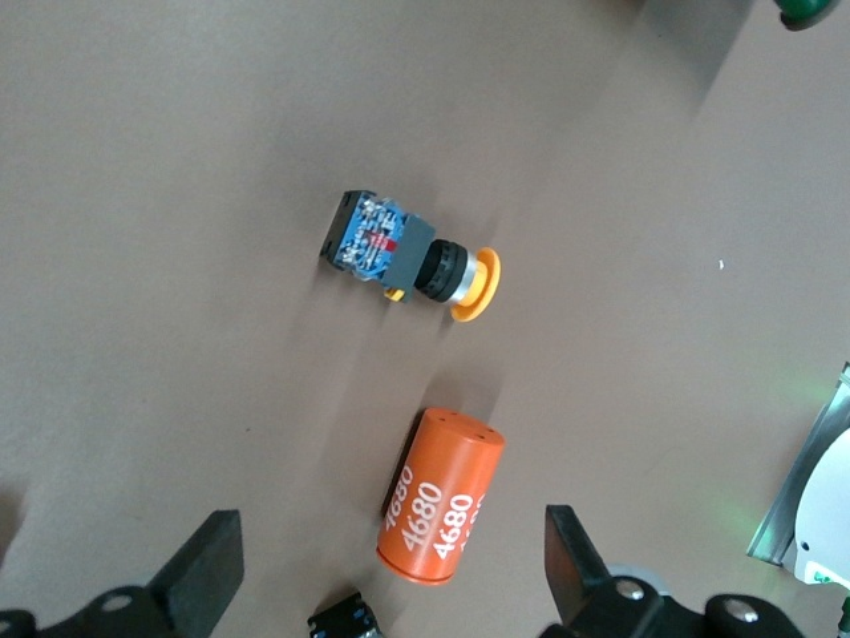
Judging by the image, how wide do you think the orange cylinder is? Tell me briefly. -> It measures about 4.3 centimeters.
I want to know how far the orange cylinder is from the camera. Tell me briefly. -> 25.4 centimeters, roughly.
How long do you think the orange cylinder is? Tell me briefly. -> It's 8.7 centimeters long.
